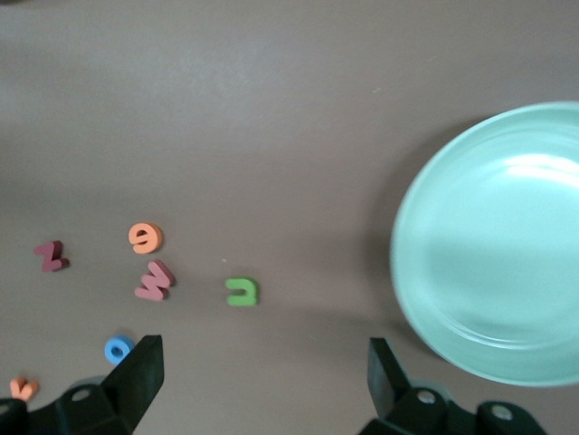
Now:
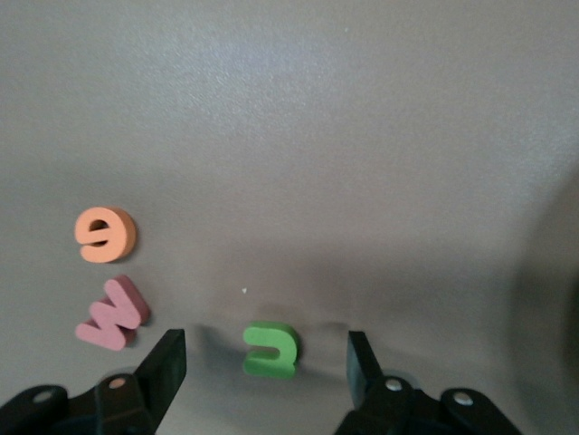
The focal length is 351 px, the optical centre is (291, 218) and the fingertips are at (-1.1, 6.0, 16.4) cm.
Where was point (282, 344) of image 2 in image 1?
[248, 287]
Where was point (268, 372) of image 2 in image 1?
[241, 302]
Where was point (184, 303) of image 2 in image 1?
[192, 270]
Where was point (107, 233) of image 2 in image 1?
[146, 237]
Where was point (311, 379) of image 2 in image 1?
[266, 305]
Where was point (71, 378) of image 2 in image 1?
[134, 320]
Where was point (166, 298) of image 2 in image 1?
[182, 269]
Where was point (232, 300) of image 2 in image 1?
[218, 266]
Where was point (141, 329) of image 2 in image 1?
[170, 288]
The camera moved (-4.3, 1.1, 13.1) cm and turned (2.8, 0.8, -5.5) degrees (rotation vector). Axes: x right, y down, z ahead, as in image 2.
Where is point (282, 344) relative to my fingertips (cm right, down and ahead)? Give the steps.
Match in image 1: (248, 287)
Lens distortion: small
With the camera's turn undone = (248, 287) rotated by (-2.8, -0.8, 5.5) degrees = (235, 300)
Shift in x = 235 - 282 = -47 px
Pixels from centre = 235 - 291 = -56 px
Depth = (focal length · move right - pixels from centre · move ahead) / shift = (351 · (-4.3) - (-56) · 13.1) / (-47) = (-1509.3 - (-733.6)) / (-47) = -775.7 / (-47) = 16.5 cm
Right of the camera = (x - centre x) · depth / focal length = (282 - 291) · 16.5 / 351 = -0.4 cm
Down from the camera = (y - centre y) · depth / focal length = (344 - 218) · 16.5 / 351 = 5.9 cm
Offset = (right, down, depth) - fingertips = (-0.4, 5.9, 16.5) - (-1.1, 6.0, 16.4) = (0.7, -0.1, 0.1) cm
Would closing now pinch that exact spot? yes
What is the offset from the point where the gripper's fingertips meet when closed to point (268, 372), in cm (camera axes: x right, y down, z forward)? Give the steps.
Match in image 1: (241, 302)
Lens distortion: small
With the camera's turn undone = (241, 302) rotated by (-2.8, -0.8, 5.5) degrees = (227, 315)
Shift in y = 315 - 372 = -57 px
Pixels from centre = 315 - 218 = 97 px
Depth = (focal length · move down - pixels from centre · move ahead) / shift = (351 · 1.1 - 97 · 13.1) / (-57) = (386.1 - 1270.7) / (-57) = -884.6 / (-57) = 15.5 cm
Right of the camera = (x - centre x) · depth / focal length = (268 - 291) · 15.5 / 351 = -1.0 cm
Down from the camera = (y - centre y) · depth / focal length = (372 - 218) · 15.5 / 351 = 6.8 cm
Offset = (right, down, depth) - fingertips = (-1.0, 6.8, 15.5) - (-1.1, 6.0, 16.4) = (0.1, 0.8, -0.9) cm
Would closing now pinch that exact spot? yes
